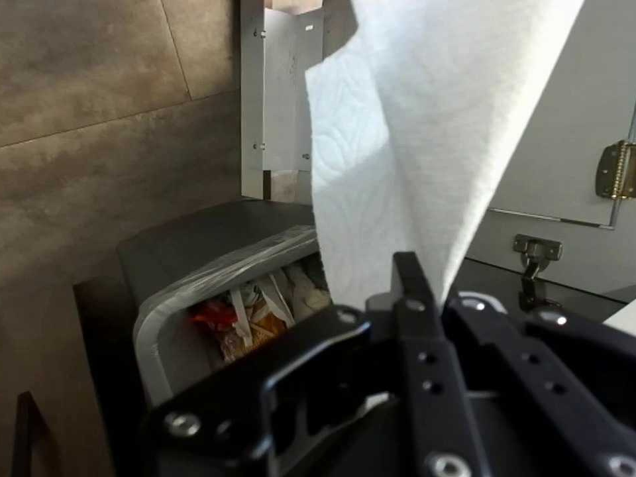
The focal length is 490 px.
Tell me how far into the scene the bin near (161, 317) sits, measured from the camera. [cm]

48.8 cm.

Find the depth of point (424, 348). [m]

0.101 m.

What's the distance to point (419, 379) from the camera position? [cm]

9.1 cm.

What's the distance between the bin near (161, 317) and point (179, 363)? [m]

0.099 m.

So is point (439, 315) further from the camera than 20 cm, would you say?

No.

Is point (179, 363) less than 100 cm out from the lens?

Yes.

